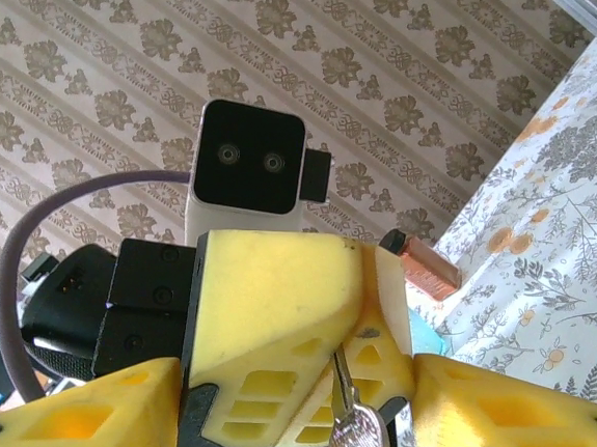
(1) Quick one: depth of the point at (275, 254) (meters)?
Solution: 0.076
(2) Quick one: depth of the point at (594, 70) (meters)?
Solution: 0.557
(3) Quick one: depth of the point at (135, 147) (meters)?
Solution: 0.692
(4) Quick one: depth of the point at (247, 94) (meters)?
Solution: 0.687
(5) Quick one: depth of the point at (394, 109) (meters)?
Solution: 0.699
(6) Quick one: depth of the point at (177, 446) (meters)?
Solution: 0.081
